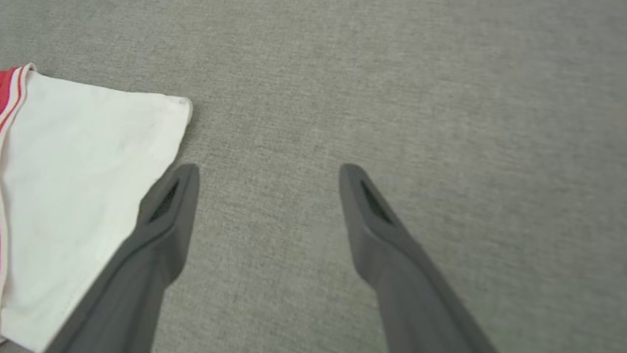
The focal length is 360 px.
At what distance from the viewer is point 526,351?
13.7 centimetres

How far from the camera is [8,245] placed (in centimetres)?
16.7

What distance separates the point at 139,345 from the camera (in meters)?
0.063

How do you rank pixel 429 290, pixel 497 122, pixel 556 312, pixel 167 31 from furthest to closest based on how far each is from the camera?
pixel 167 31 > pixel 497 122 > pixel 556 312 > pixel 429 290

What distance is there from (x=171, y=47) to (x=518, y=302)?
219 millimetres

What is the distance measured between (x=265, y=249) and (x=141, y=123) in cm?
10.1

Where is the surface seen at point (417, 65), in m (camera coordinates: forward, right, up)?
(0.190, 0.053, 0.058)

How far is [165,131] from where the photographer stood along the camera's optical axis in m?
0.184

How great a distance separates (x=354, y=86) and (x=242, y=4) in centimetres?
10.1

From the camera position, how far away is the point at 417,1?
211 mm

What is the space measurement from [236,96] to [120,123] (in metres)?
0.068

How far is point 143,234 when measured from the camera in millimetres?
77

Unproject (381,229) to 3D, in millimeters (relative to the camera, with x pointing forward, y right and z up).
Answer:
(88, 16, -12)

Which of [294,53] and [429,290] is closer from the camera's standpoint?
[429,290]

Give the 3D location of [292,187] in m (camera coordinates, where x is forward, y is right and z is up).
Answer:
(0.167, -0.010, -0.005)

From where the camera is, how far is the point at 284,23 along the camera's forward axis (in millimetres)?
212

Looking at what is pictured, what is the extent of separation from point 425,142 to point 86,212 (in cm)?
16.9

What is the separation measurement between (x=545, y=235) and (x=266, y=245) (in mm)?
110

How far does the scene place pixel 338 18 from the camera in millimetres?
210

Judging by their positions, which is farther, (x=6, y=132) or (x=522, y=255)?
(x=6, y=132)

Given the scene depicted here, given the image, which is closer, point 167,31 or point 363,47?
point 363,47

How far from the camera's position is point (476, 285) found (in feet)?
0.478

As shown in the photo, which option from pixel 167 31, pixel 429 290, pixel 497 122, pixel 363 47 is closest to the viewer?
pixel 429 290
